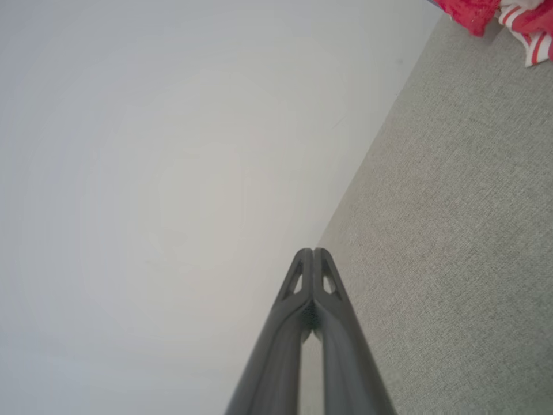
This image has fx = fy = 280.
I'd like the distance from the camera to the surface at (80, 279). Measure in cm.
The surface at (80, 279) appears at a camera distance of 72.2 cm.
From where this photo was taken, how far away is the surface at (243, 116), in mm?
The estimated depth of the surface at (243, 116) from the camera is 563 mm.
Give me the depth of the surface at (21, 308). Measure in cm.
Looking through the camera, the surface at (21, 308) is about 75.3 cm away.
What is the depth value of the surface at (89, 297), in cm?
In camera coordinates, the surface at (89, 297) has a depth of 74.9 cm.
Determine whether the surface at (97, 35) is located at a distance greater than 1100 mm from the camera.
No.
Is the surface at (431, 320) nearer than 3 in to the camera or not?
No.
